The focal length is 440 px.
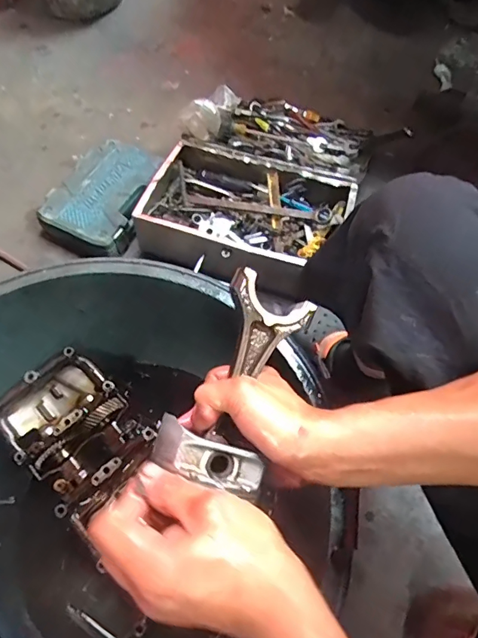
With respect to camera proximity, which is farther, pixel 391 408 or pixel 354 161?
pixel 354 161

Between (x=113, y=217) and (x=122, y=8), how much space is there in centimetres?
102.3

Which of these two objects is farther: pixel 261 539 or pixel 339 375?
pixel 339 375

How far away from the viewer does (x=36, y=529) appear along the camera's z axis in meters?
0.872

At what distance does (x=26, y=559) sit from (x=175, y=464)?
0.730 metres

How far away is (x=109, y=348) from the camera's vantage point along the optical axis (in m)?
0.769

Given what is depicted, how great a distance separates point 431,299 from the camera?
0.344 metres

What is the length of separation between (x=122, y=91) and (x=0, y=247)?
0.561 meters

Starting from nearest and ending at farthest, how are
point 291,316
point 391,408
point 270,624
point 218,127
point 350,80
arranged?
1. point 270,624
2. point 391,408
3. point 291,316
4. point 218,127
5. point 350,80

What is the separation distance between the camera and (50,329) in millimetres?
687

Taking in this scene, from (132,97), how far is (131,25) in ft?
1.752

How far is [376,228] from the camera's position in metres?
0.351

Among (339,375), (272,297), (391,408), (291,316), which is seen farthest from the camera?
(272,297)

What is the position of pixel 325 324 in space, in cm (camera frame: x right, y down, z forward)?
(15.5, 1.1, 79.1)

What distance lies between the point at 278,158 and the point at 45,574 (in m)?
0.948

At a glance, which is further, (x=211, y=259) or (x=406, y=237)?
(x=211, y=259)

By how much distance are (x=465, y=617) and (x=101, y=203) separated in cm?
92.1

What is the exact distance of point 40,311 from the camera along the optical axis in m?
0.648

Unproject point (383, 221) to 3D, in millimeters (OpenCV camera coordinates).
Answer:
(114, -77, 350)

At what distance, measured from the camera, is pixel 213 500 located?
10.42 inches

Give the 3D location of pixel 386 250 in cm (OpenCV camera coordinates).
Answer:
(11.6, -5.4, 34.8)

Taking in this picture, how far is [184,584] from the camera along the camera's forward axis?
9.34 inches

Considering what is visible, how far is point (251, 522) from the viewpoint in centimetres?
26.0
